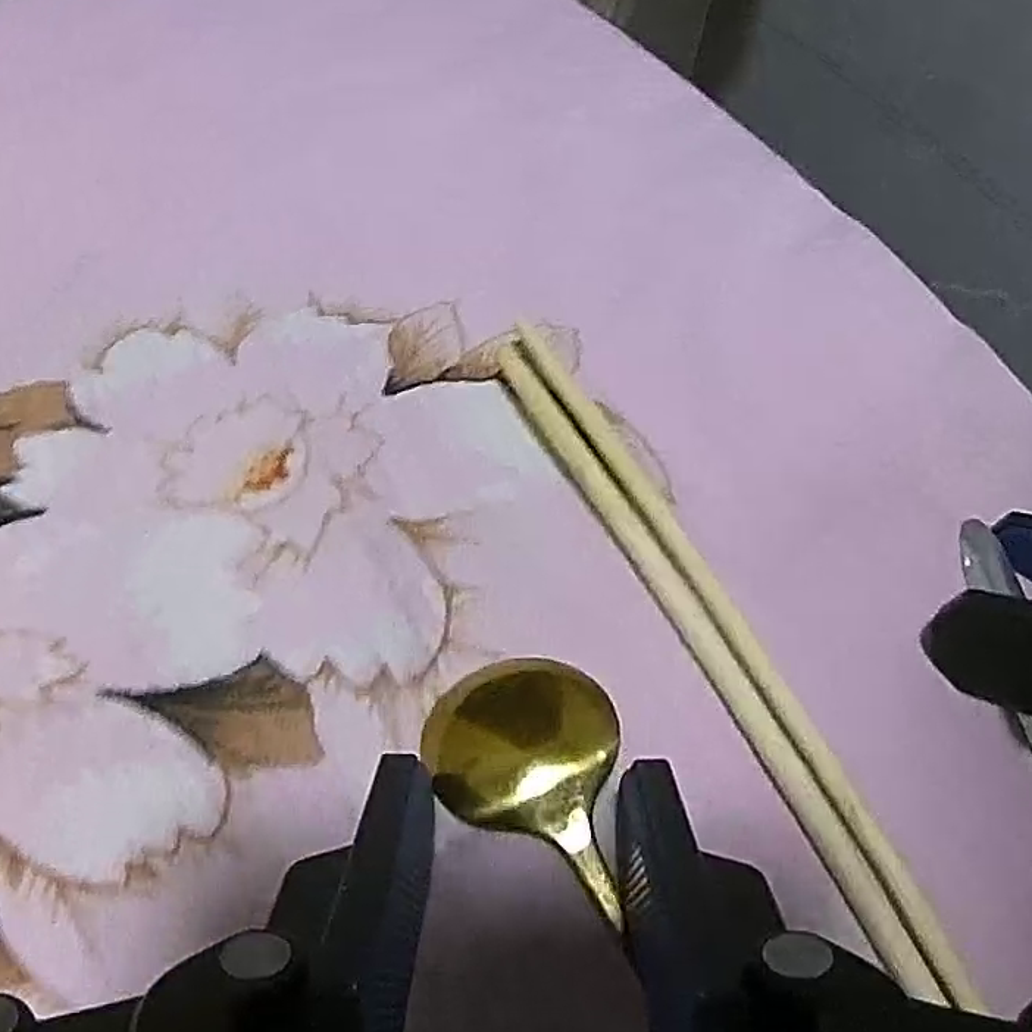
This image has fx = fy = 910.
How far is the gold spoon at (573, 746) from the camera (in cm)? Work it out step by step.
Real span ≈ 2.4 cm
Endpoints: (514, 832), (609, 696)
Span in the image = sqrt((609 - 514)^2 + (832 - 696)^2) = 166 px
Distance = focal length * real span / span in the image = 910 * 2.4 / 166 = 13.2 cm
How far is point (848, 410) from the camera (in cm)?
19.3
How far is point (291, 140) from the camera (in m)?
0.225
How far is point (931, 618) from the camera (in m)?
0.160
